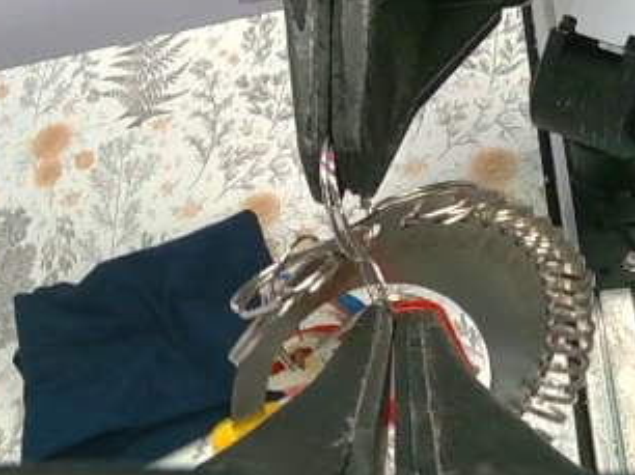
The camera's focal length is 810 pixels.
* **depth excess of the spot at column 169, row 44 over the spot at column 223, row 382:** 26.0 cm
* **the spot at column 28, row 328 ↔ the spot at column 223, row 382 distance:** 17.1 cm
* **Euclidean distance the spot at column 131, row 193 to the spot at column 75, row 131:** 12.0 cm
